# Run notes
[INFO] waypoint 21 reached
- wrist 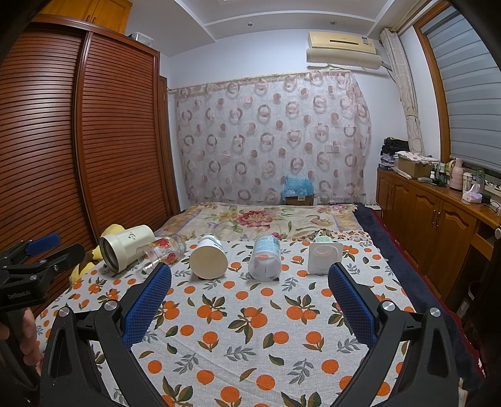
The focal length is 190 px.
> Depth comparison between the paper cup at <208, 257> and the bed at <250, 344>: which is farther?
the paper cup
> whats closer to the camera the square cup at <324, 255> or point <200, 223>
the square cup at <324, 255>
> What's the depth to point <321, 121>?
roughly 187 centimetres
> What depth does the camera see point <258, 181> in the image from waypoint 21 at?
roughly 225 centimetres
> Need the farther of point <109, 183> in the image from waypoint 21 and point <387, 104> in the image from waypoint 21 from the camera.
point <387, 104> in the image from waypoint 21
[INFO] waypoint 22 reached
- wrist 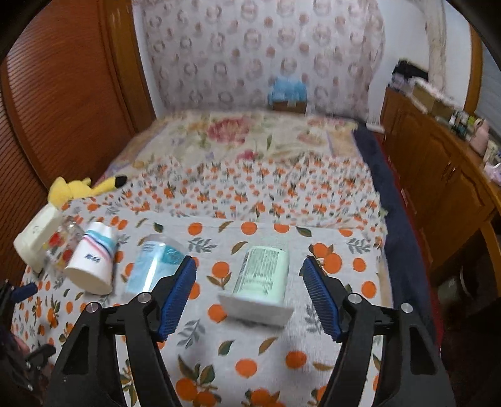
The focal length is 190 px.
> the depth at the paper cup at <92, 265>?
roughly 17 centimetres
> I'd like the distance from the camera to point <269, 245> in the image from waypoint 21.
roughly 35 centimetres
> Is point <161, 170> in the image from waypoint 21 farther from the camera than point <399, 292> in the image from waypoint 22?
yep
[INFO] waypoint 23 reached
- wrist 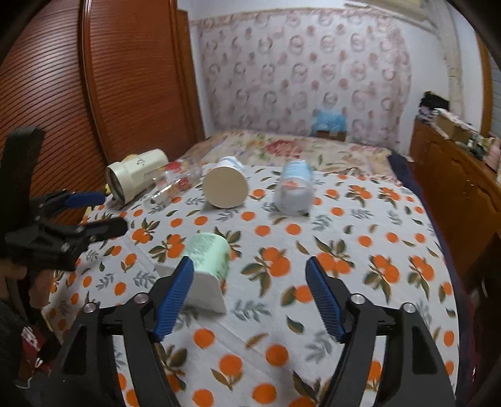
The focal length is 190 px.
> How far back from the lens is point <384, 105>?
roughly 138 centimetres
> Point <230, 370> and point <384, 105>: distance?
roughly 224 centimetres
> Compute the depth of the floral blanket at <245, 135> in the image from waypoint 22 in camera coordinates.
roughly 97 centimetres
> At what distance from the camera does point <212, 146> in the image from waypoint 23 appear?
roughly 120 centimetres
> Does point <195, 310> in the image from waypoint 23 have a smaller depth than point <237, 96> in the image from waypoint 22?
yep
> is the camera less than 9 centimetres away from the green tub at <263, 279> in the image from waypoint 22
nope
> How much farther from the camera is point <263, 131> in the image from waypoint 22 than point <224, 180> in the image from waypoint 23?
70 centimetres
